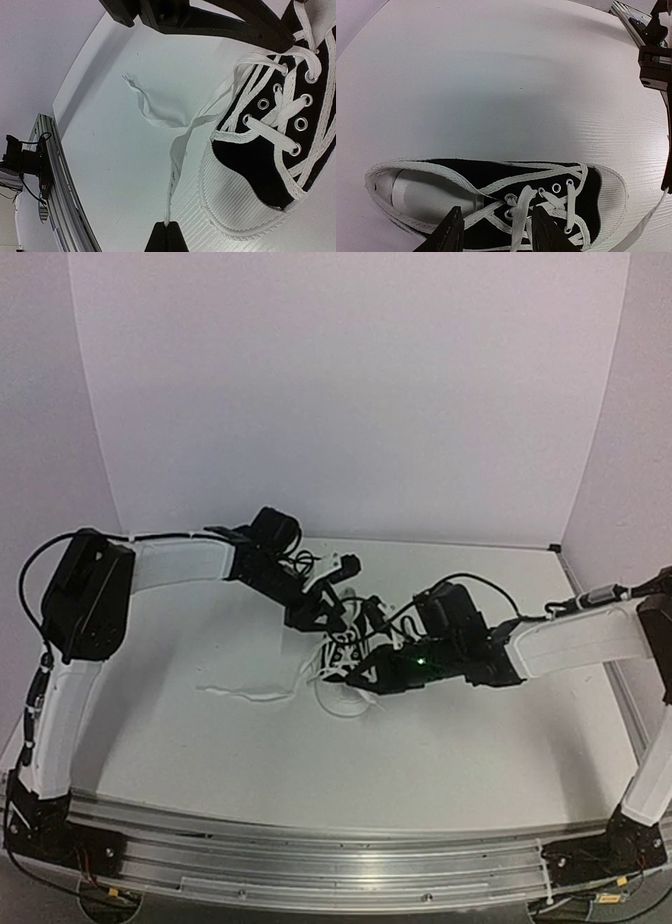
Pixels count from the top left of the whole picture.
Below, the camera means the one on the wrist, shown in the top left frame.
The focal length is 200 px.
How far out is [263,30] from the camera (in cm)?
7.8

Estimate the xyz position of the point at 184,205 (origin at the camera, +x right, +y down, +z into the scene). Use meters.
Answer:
(0.017, 0.081, 0.190)

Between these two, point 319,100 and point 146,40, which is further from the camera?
point 146,40

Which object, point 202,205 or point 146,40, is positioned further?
point 146,40

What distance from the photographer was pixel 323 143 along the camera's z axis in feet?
0.291

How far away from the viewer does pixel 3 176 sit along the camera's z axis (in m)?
0.488

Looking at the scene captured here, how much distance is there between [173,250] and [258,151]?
0.085 m

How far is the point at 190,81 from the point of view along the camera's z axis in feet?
0.753

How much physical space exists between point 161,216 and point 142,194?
0.127 ft

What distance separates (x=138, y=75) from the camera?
0.980 ft

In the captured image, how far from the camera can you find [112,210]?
0.841 ft

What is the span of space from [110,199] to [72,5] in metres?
0.533

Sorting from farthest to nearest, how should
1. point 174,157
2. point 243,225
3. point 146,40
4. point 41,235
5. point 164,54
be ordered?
point 41,235 > point 146,40 > point 164,54 > point 174,157 > point 243,225

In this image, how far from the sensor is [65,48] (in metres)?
0.513

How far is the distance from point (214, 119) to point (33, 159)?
46.0 cm

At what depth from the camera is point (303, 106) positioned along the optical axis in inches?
3.78

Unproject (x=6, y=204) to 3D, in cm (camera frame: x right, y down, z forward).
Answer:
(-70.1, 33.6, 60.0)

